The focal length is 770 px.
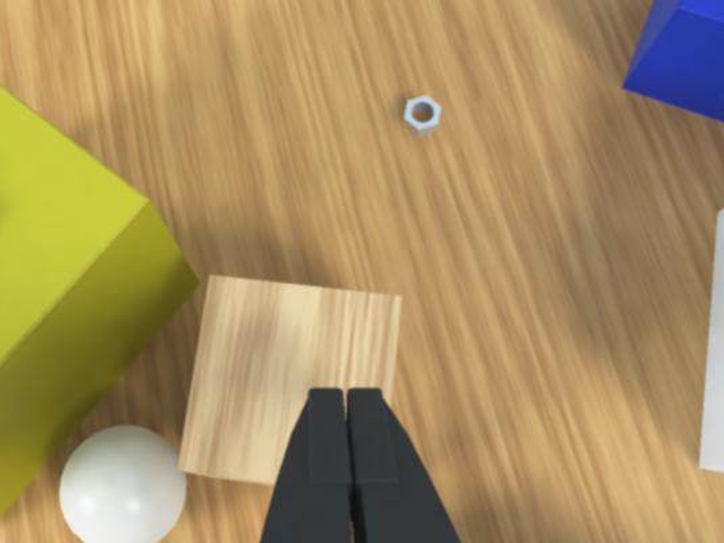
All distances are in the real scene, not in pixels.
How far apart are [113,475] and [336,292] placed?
8.6 centimetres

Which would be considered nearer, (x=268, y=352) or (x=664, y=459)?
(x=268, y=352)

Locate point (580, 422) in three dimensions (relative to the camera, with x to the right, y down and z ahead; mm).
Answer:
(74, 52, 272)

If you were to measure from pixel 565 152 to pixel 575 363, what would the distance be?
0.080 meters

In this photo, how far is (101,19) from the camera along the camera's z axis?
313 millimetres

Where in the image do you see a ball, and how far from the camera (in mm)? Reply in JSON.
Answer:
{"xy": [122, 489], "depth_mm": 222}

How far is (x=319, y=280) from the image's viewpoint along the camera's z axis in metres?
0.284

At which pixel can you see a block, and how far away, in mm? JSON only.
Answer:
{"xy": [277, 368], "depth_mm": 217}

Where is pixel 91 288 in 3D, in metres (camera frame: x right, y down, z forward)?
(-0.074, 0.005, 0.205)

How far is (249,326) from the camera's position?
220 millimetres

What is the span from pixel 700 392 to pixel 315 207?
0.149 m

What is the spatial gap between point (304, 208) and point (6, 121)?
11.7 centimetres

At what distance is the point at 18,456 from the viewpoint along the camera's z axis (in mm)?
234

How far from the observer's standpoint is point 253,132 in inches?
11.82

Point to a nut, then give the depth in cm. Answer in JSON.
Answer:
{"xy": [421, 106], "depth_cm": 30.2}

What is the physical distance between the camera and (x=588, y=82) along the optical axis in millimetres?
311

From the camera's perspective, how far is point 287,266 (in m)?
0.285

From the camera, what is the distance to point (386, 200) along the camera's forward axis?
0.964 ft
